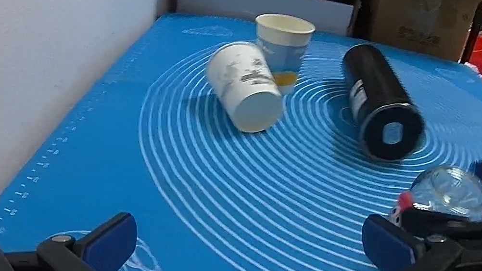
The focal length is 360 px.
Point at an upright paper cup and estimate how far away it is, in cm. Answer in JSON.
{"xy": [284, 46], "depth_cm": 38.9}
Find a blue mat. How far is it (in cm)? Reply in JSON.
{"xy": [250, 202], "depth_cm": 26.8}
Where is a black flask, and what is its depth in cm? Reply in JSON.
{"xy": [383, 102], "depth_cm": 31.6}
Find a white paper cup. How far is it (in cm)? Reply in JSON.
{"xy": [245, 86], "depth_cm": 32.6}
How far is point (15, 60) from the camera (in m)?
0.251
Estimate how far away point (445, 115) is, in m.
0.455
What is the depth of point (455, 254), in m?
0.082
